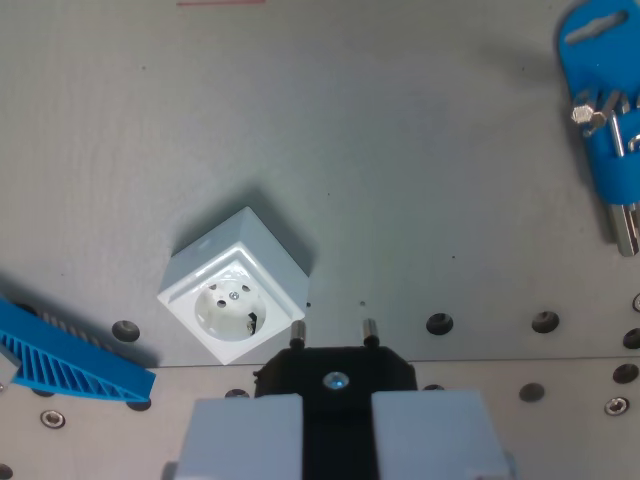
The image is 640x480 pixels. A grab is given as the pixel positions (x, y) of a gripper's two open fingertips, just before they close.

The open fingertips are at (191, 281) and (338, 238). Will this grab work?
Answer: No

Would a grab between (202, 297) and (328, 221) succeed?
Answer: No

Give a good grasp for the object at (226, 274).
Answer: [[196, 219], [309, 316]]

